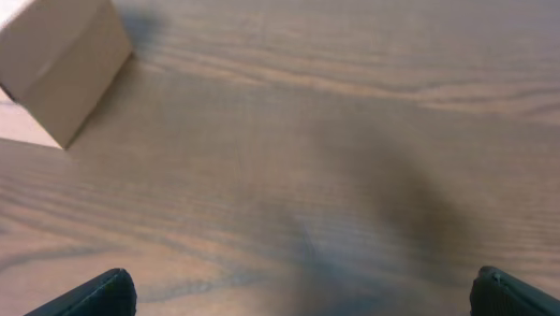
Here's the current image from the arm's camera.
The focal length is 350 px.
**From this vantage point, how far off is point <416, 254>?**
0.242 m

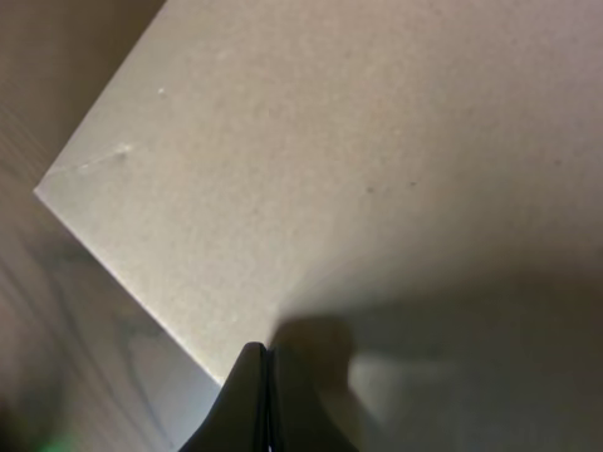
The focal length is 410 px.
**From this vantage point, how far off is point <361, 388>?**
0.091 m

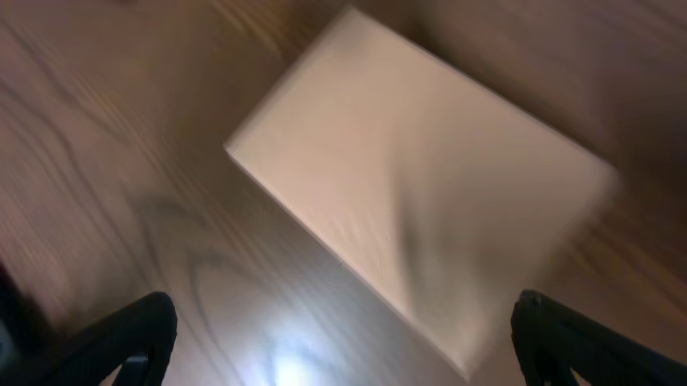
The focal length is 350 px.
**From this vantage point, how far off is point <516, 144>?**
0.193 m

